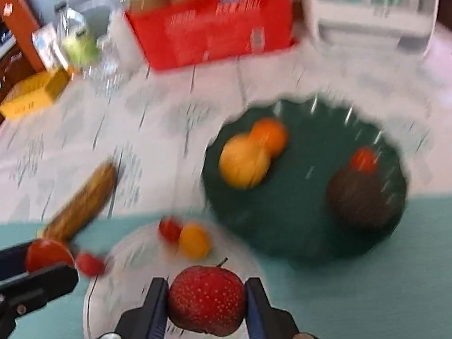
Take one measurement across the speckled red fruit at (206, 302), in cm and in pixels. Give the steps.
Physical span ≈ 2.7 cm
Edges: (206, 266), (206, 334)
Span in pixels = 334 − 266 = 68 px
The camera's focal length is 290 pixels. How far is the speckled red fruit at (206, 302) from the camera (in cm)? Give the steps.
Distance = focal length × physical span ÷ span in pixels = 290 × 2.7 ÷ 68 = 11.5 cm
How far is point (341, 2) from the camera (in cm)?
35.2
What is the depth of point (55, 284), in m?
0.132
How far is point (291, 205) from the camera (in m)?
0.307
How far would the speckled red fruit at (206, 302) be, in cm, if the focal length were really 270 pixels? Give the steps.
Distance = focal length × physical span ÷ span in pixels = 270 × 2.7 ÷ 68 = 10.7 cm
